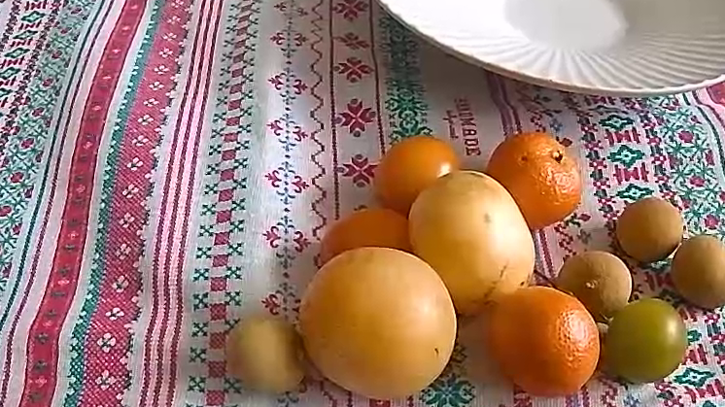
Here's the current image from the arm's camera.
### If you pull the green tomato near column 642, row 339 toward the centre of the photo, on which side of it are you, left or right?
left

### Does the green tomato near column 642, row 339 come after or before the image centre in a right-to-left scan?
before

### To stop the small tan fruit near column 263, row 356 from being pushed sideways into the big yellow-orange fruit near column 376, row 321, which side of the small tan fruit near column 263, row 356 should a stopper go on, left or right, as the camera sees it?
right

### If a sheet slid horizontally across the camera's lens and covered the small tan fruit near column 263, row 356 before the big yellow-orange fruit near column 376, row 321, which side did it come in from, left or right?
left

